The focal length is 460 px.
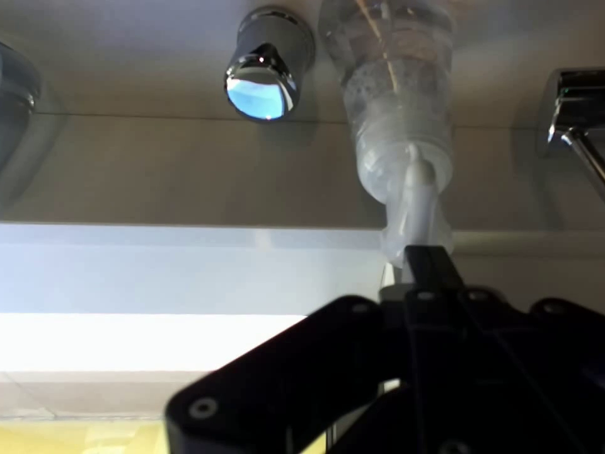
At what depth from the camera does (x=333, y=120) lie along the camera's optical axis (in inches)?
12.93

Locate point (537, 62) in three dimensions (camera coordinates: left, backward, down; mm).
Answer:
(-152, -289, -107)

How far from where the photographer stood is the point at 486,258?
0.911 feet

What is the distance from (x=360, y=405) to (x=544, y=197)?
225 millimetres

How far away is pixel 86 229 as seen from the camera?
0.893 ft

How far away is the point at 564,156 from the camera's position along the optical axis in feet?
0.805

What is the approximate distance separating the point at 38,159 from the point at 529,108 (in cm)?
32.5

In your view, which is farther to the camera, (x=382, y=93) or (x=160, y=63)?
(x=160, y=63)

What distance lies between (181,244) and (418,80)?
16.2 centimetres

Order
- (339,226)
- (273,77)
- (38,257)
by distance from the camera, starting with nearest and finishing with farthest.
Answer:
(273,77) → (339,226) → (38,257)

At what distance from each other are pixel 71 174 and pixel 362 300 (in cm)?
23.9

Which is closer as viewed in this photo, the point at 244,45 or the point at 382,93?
the point at 382,93

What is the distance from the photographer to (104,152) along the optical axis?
1.017 ft

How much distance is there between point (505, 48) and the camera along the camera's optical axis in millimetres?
284

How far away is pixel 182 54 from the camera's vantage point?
0.299 m

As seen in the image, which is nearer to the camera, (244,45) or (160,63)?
(244,45)

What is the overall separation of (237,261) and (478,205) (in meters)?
0.153

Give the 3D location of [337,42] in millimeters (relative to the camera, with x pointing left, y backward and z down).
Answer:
(-20, -264, -106)

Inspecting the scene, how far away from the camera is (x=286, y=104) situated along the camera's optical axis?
0.255 m

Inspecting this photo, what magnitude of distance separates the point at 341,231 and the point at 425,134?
0.089 m

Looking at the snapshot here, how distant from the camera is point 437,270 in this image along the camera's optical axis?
0.472ft

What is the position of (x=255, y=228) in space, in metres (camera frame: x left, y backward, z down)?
(0.026, -0.268, 0.001)

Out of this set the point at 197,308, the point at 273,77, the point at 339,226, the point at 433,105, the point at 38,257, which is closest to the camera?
the point at 433,105
